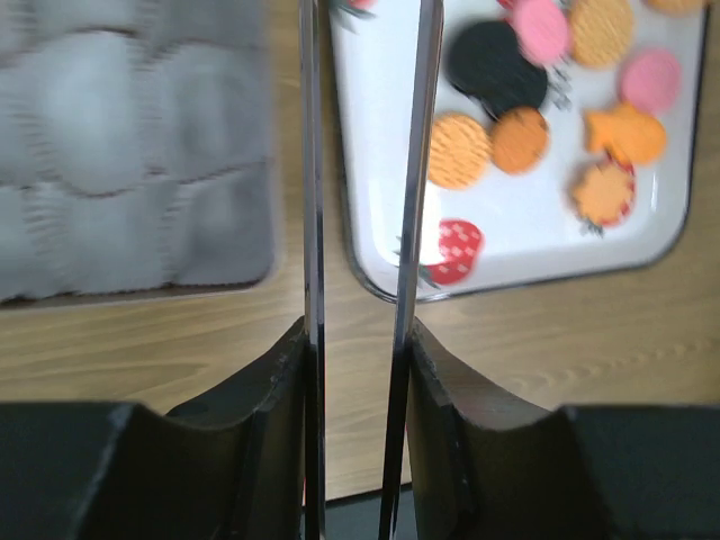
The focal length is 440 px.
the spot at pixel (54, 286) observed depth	24 centimetres
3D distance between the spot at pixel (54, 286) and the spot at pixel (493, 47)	29 centimetres
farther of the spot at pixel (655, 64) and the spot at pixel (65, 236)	the spot at pixel (655, 64)
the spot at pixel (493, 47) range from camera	27 centimetres
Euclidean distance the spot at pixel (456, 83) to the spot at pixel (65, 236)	24 centimetres
